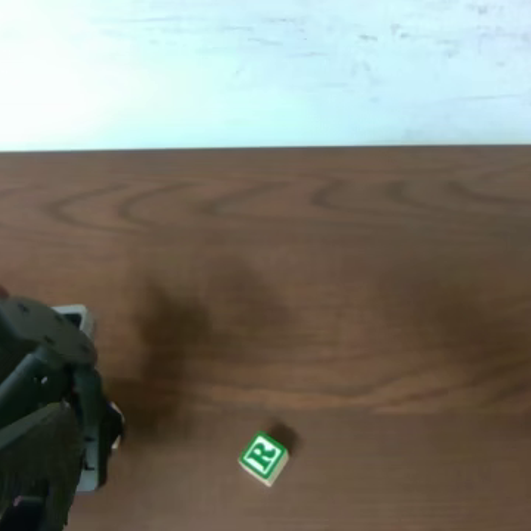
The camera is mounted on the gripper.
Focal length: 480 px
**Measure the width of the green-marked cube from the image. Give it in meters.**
0.033 m

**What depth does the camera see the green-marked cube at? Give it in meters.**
0.393 m

